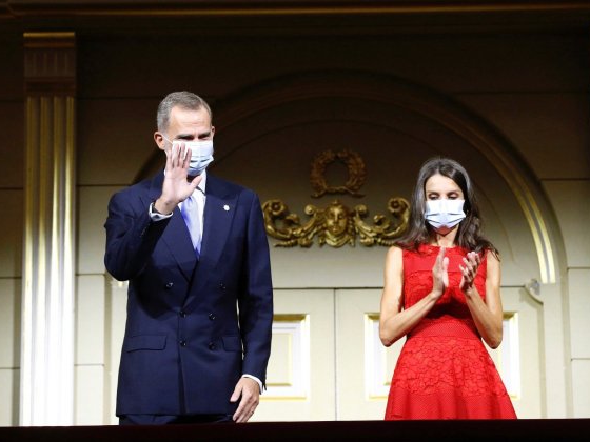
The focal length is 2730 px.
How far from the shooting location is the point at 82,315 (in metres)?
11.8

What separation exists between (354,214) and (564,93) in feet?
3.50

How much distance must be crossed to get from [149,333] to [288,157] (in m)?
4.81

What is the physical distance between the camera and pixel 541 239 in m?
12.0

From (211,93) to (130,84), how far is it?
37 centimetres

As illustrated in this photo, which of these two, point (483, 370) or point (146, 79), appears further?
point (146, 79)

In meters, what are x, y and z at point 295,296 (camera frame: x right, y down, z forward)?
(0.00, 0.33, 12.02)

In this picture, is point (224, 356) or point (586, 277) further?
point (586, 277)

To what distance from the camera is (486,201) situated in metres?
12.1

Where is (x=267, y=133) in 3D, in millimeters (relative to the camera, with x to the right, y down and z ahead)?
(-125, -393, 12226)

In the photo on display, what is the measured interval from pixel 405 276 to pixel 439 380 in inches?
18.3

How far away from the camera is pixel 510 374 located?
39.0 feet

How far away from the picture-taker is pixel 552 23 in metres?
11.9

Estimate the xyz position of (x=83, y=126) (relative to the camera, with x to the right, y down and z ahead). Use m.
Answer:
(-0.93, -0.42, 12.04)

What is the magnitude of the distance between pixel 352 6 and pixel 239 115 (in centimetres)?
88

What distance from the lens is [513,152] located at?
12.1 meters

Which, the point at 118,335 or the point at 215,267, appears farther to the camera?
the point at 118,335

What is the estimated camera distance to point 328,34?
12.1m

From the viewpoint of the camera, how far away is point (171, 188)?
7151 mm

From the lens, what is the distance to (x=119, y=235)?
7.52m

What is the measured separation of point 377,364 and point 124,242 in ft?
15.6
